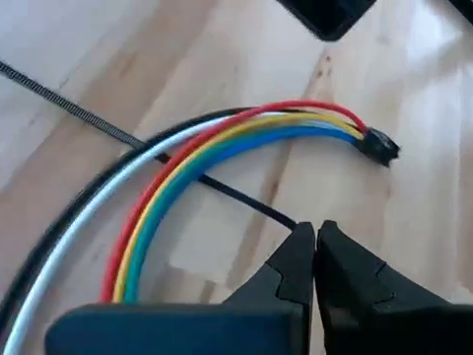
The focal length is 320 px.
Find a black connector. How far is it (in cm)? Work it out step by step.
Location: (383, 148)
Edge pixels: (371, 159), (387, 135)
Size in the image = sqrt((387 - 371)^2 + (159 - 135)^2) = 29 px
Actual size ≈ 2.2 cm
Distance from the camera = focal length * actual size / size in the image = 320 * 2.2 / 29 = 24.3 cm
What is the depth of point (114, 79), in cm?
16.7
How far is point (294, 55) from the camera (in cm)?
24.3
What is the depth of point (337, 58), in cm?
26.9
